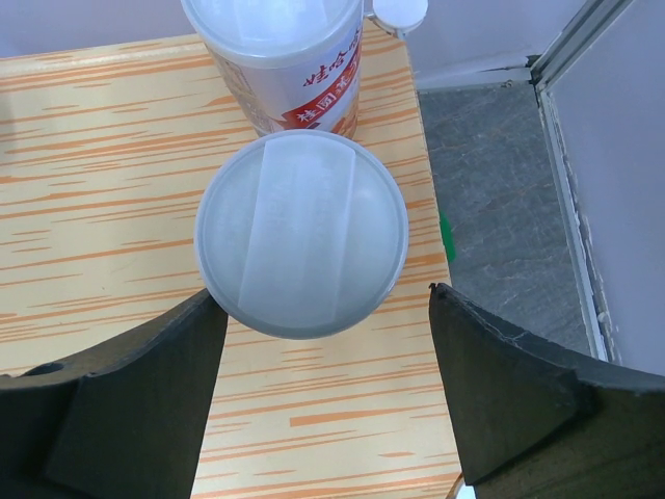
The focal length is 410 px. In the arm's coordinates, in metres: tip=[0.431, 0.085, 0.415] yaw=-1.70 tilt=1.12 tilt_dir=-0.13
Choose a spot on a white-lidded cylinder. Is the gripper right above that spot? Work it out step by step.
White-lidded cylinder: at (301, 238)
Where the gripper would land: (327, 296)
Gap right in the image ~ -0.008 m
Gap up in the image ~ 0.013 m
Image right, in the arm's axes = (cos(yaw), sin(yaw)) = (cos(-1.70), sin(-1.70)) = (-0.129, -0.992)
Image up, in the arm's axes = (-sin(yaw), cos(yaw)) = (0.992, -0.129)
Move = gap right * image right + gap up * image up = -0.008 * (-0.129, -0.992) + 0.013 * (0.992, -0.129) = (0.014, 0.006) m
Target = tip + move = (0.431, 0.085) + (0.014, 0.006) = (0.445, 0.091) m
Length of the move = sqrt(0.014**2 + 0.006**2) = 0.015 m
Lined up (within 0.02 m)? 0.015 < 0.02, so yes
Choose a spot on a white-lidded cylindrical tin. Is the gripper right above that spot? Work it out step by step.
White-lidded cylindrical tin: at (285, 54)
Where the gripper would land: (327, 296)
Gap right in the image ~ -0.014 m
Gap up in the image ~ 0.078 m
Image right, in the arm's axes = (cos(yaw), sin(yaw)) = (cos(-1.70), sin(-1.70)) = (-0.129, -0.992)
Image up, in the arm's axes = (-sin(yaw), cos(yaw)) = (0.992, -0.129)
Move = gap right * image right + gap up * image up = -0.014 * (-0.129, -0.992) + 0.078 * (0.992, -0.129) = (0.079, 0.004) m
Target = tip + move = (0.431, 0.085) + (0.079, 0.004) = (0.510, 0.089) m
Length of the move = sqrt(0.079**2 + 0.004**2) = 0.079 m
Lined up (within 0.02 m)? 0.079 >= 0.02, so no
